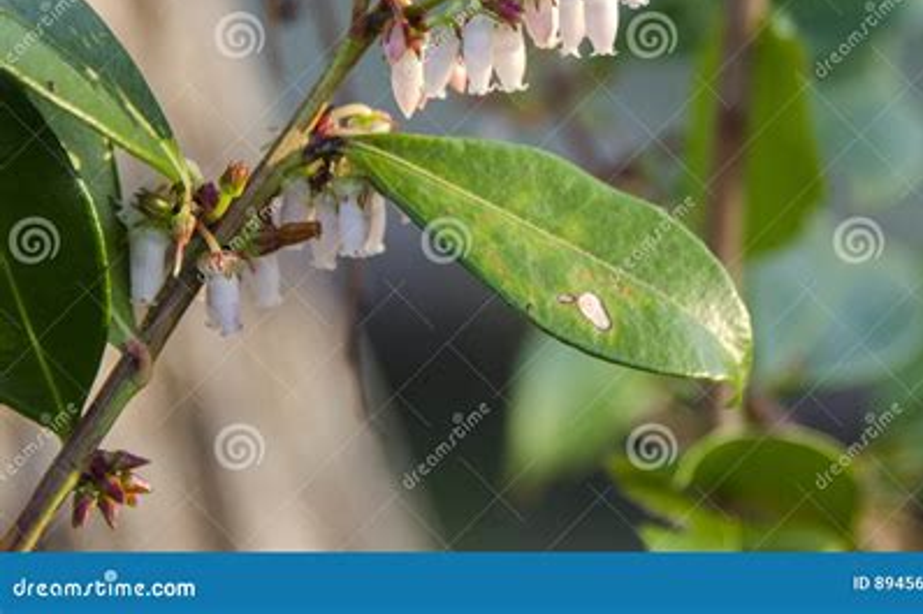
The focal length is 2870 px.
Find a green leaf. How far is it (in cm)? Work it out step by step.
Position in the image: (571, 251)
Endpoints: (367, 140), (747, 353)
Span in the image = sqrt((747 - 367)^2 + (353 - 140)^2) = 436 px
Real span: about 4.2 cm
Depth = focal length * real span / span in the image = 2870 * 4.2 / 436 = 27.6 cm
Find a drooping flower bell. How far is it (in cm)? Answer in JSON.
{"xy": [147, 262], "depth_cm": 27.6}
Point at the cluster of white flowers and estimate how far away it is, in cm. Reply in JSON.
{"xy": [562, 5], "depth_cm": 29.3}
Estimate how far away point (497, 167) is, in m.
0.28
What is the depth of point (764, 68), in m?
0.41
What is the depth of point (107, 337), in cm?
28.1
